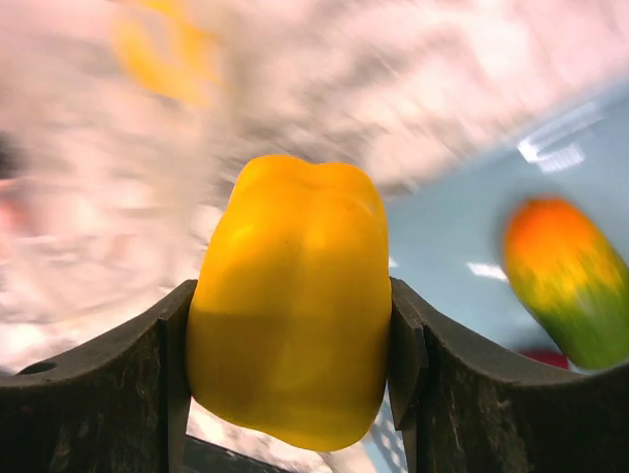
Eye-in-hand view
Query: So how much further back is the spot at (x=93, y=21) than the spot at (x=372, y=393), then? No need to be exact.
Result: 28 cm
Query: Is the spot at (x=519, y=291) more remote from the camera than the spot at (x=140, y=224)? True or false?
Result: False
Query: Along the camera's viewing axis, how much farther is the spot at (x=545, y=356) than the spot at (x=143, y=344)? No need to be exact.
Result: 22 cm
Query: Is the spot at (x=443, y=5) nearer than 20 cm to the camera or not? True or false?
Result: False
